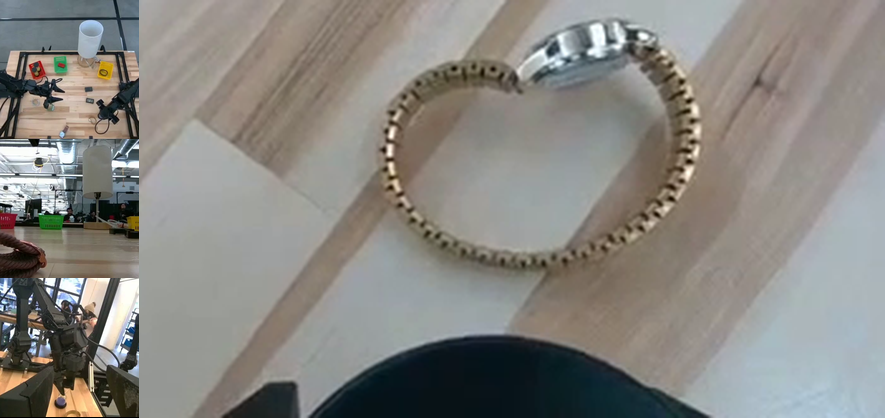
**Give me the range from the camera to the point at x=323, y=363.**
6.8 in

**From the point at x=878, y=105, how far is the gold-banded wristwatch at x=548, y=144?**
2.8 in

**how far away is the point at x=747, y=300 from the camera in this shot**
7.1 in

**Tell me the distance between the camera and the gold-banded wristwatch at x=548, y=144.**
7.4 in

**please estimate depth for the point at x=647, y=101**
7.5 in

